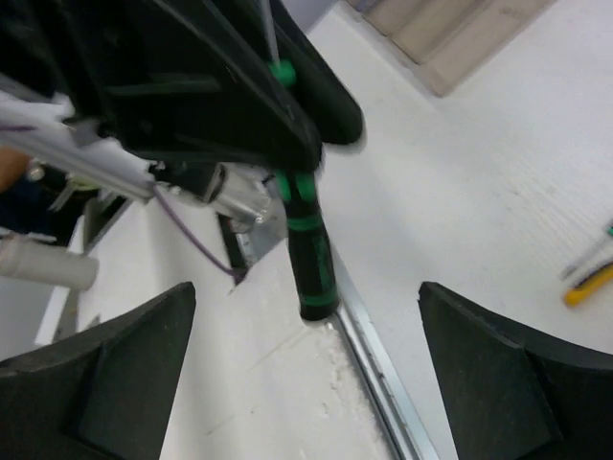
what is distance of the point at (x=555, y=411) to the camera 6.7 cm
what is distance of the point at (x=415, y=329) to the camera 36.3 cm
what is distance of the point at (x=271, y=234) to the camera 53.2 cm
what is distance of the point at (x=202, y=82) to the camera 11.4 cm
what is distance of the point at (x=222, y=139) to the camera 12.3 cm
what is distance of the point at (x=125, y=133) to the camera 13.7 cm
